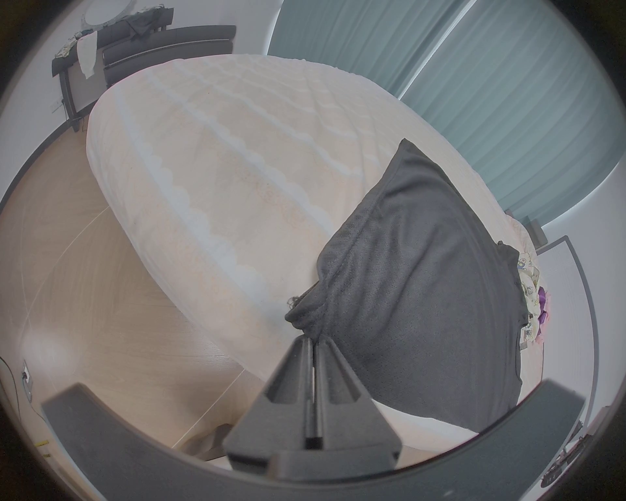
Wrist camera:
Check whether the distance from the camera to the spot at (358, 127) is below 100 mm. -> no
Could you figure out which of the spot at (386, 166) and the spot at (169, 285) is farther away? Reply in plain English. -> The spot at (386, 166) sits farther back.
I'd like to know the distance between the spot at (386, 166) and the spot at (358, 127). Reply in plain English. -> Somewhere around 104 mm.
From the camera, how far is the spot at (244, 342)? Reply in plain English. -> Depth: 90 mm.
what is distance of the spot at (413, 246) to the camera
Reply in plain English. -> Roughly 154 mm from the viewpoint.
